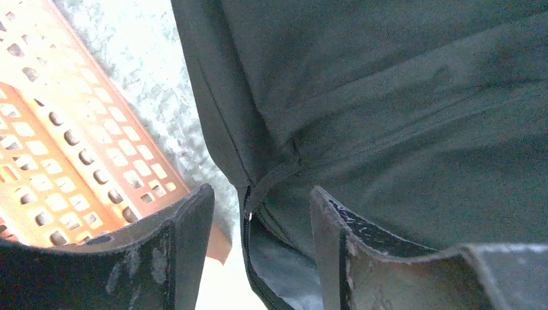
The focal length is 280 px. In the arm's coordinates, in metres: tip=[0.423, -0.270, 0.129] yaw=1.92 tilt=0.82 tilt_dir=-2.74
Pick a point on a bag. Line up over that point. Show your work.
Bag: pixel (371, 99)
Spot straight below the gripper: (267, 179)
Error right in the picture ≈ 0.066 m
Error up in the picture ≈ 0.052 m
Picture right, in the arm's axes = (cos(yaw), sin(yaw)) = (cos(1.92), sin(1.92)) = (-0.342, 0.940)
Picture up, in the arm's axes = (-sin(yaw), cos(yaw)) = (-0.940, -0.342)
Move = error right * picture right + error up * picture up = 0.066 * (-0.342, 0.940) + 0.052 * (-0.940, -0.342) = (-0.071, 0.044) m
Goal = tip + move = (0.423, -0.270) + (-0.071, 0.044) = (0.352, -0.226) m
Length of the move = sqrt((-0.071)^2 + 0.044^2) = 0.084 m
Lined up before moving (within 0.02 m)? 0.084 >= 0.02, so no
